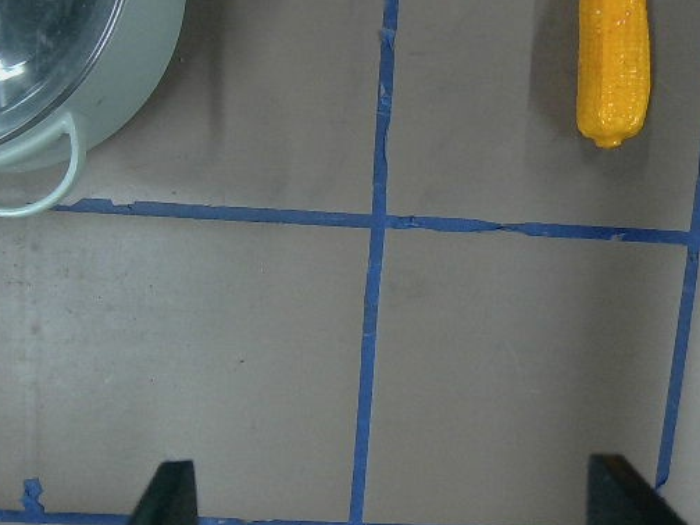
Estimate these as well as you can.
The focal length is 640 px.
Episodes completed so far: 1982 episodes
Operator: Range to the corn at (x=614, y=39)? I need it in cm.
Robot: 40.7
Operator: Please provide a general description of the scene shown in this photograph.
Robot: The photograph shows a greyish surface divided into sections by strips of blue tape. A pale pot with a transparent lid is partly visible in the upper left, and a yellow object resembling an ear of corn lies in the upper right. Two dark gripper fingers appear at the bottom edge.
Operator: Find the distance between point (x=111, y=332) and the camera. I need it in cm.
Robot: 46.3
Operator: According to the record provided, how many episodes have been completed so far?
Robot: A total of 1982 episodes have been completed so far.
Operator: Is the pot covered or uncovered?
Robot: The pot is covered with a lid.
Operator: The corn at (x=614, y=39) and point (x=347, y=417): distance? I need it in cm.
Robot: 31.9
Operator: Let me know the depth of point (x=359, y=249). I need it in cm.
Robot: 46.2
